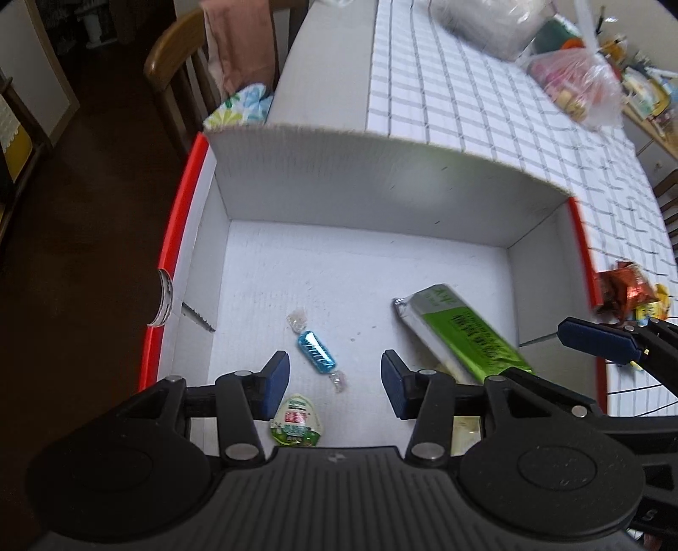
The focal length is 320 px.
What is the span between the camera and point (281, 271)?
255 mm

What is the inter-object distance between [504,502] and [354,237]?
0.805ft

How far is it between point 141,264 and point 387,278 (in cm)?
98.8

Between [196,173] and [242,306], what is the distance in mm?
114

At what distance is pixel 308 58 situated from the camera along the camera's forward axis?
1.189 feet

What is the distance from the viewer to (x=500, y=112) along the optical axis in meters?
0.380

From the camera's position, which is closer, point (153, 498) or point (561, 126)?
point (153, 498)

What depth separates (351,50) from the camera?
0.380 metres

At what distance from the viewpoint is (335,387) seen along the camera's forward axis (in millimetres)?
231

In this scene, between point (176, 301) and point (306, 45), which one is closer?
point (176, 301)

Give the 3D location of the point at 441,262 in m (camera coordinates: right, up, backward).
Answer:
(0.096, 0.018, -0.275)

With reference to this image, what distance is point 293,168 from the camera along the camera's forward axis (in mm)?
204

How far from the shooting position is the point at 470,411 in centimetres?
9.1

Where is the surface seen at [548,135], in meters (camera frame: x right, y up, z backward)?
(0.342, 0.235, -0.384)

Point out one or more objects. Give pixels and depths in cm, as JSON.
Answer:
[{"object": "blue twist-wrapped candy", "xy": [315, 352], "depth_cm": 22.7}, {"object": "green foil snack bar", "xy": [461, 331], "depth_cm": 21.0}, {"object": "white cardboard box", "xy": [381, 182], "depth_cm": 21.5}, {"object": "small green-and-white packet", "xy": [296, 424], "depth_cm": 20.3}]

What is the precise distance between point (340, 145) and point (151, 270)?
98.6 cm

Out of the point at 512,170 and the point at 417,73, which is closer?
the point at 512,170

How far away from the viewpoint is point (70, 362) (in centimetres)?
79.3
